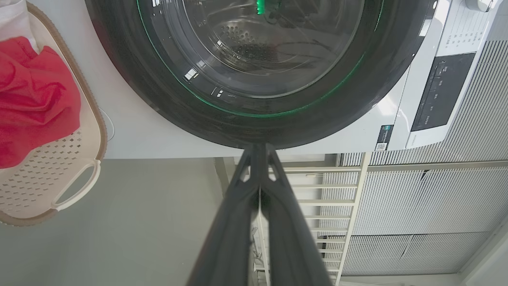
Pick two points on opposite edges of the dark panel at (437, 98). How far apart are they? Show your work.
Physical size ≈ 15.6 cm
Endpoints: (426, 129), (455, 54)
Apparent size = √((455 − 426)² + (129 − 54)²) = 80 px
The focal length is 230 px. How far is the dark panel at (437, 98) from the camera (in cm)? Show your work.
Depth = focal length × physical size / apparent size = 230 × 15.6 / 80 = 44.9 cm
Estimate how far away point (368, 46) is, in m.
0.359
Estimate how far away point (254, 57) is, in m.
0.415
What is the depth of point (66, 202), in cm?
36.0
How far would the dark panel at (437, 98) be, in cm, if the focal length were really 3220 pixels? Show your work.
Depth = focal length × physical size / apparent size = 3220 × 15.6 / 80 = 627.9 cm
